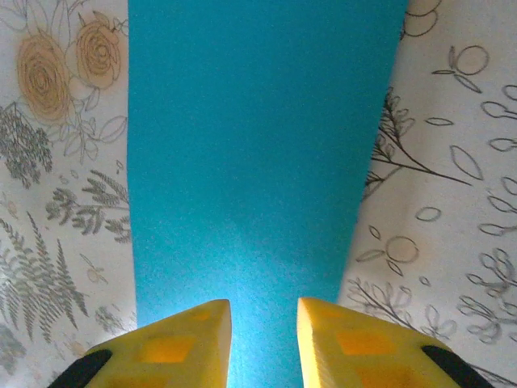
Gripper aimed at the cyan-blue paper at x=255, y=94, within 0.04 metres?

no

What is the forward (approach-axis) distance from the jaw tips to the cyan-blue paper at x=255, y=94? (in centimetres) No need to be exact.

4

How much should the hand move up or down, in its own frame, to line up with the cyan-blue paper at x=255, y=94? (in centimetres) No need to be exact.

6 up

